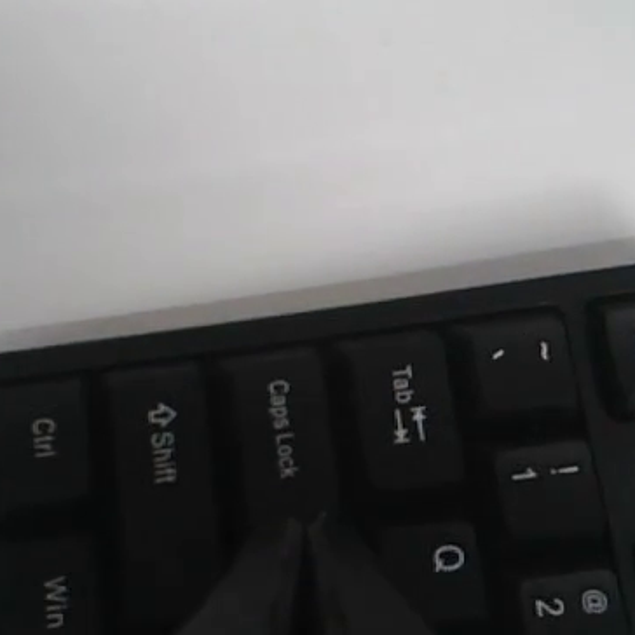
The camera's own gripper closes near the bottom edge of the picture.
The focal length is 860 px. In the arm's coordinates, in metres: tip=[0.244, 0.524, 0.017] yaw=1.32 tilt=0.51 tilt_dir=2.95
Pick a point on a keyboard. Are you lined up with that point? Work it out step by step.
Keyboard: at (557, 454)
Going straight down, the gripper lands at: (303, 605)
Error right in the picture ≈ 0.038 m
Error up in the picture ≈ 0.025 m
Picture right, in the arm's axes = (cos(yaw), sin(yaw)) = (cos(1.32), sin(1.32)) = (0.248, 0.969)
Picture up, in the arm's axes = (-sin(yaw), cos(yaw)) = (-0.969, 0.248)
Move = error right · picture right + error up · picture up = 0.038 · (0.248, 0.969) + 0.025 · (-0.969, 0.248) = (-0.015, 0.043) m
Goal = tip + move = (0.244, 0.524) + (-0.015, 0.043) = (0.229, 0.567) m
Distance to move = √((-0.015)² + 0.043²) = 0.046 m
Lined up (within 0.02 m)? 0.046 ≥ 0.02, so no
